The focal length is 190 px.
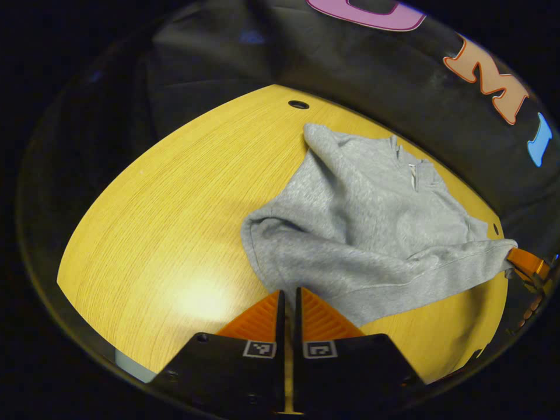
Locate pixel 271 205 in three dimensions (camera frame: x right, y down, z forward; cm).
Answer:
(-0.9, -0.6, 20.7)

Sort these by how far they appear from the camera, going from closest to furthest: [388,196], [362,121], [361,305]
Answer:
1. [361,305]
2. [388,196]
3. [362,121]

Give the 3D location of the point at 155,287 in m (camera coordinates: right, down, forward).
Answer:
(-0.130, 0.089, 0.144)

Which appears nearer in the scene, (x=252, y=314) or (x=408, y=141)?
(x=252, y=314)

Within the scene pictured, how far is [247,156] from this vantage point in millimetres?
265

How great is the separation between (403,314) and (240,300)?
0.652 ft

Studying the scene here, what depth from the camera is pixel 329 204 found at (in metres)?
0.223

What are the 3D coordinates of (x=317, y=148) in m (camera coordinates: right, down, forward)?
(0.051, -0.097, 0.242)

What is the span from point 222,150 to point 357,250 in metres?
0.242

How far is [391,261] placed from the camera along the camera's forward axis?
6.06 inches

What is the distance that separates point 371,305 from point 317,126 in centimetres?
29.5

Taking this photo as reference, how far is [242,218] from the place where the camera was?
0.207m

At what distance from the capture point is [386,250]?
167mm

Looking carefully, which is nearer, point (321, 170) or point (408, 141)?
point (321, 170)

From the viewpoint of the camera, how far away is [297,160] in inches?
10.92

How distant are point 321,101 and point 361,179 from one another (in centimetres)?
41.8

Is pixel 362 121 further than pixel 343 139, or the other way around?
pixel 362 121

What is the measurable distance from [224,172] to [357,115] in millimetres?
438

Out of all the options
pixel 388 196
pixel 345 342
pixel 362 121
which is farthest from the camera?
pixel 362 121

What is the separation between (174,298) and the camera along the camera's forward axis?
14.3 cm

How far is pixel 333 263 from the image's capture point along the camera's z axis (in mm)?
162

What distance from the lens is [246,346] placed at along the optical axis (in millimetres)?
61

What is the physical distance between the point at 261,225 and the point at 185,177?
133 millimetres
